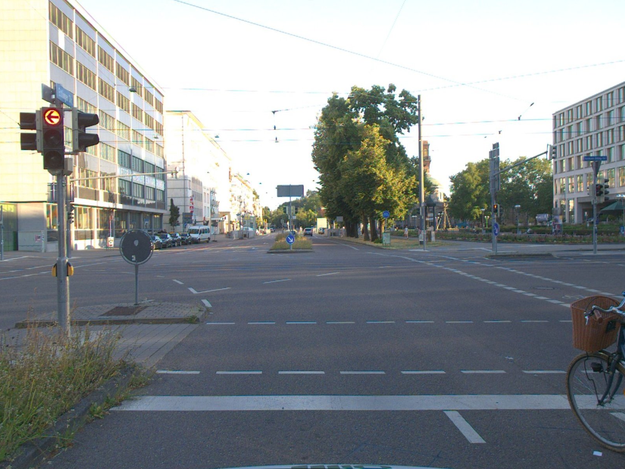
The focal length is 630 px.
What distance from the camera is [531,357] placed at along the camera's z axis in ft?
26.2

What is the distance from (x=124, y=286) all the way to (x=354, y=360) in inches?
475

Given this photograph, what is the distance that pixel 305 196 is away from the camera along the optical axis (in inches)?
1862

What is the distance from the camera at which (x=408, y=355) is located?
8.00m

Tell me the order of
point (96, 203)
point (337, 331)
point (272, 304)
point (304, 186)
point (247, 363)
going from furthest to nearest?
point (96, 203) → point (304, 186) → point (272, 304) → point (337, 331) → point (247, 363)

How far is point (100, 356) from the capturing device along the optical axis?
19.8 ft

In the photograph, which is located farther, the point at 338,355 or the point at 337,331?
the point at 337,331

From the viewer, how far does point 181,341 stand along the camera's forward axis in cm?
900

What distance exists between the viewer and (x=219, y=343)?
352 inches

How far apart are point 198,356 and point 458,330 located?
4.42 meters

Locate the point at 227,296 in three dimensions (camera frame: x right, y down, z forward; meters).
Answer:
(-2.03, 1.41, 15.13)

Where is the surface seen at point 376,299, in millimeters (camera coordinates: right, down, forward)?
(1445, 1415, 14323)

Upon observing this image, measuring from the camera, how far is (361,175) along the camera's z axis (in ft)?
200

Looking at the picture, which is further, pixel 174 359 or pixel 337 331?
pixel 337 331

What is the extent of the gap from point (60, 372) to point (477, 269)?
719 inches

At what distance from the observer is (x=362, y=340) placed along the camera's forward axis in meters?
9.17

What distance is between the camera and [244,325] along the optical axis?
10589 millimetres

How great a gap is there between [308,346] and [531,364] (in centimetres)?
291

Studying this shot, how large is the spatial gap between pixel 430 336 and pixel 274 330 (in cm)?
254

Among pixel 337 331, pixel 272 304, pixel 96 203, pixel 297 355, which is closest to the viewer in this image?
pixel 297 355

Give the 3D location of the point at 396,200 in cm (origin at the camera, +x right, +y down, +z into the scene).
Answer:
(780, -302, 5871)

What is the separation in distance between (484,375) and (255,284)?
459 inches

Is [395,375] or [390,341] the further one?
[390,341]
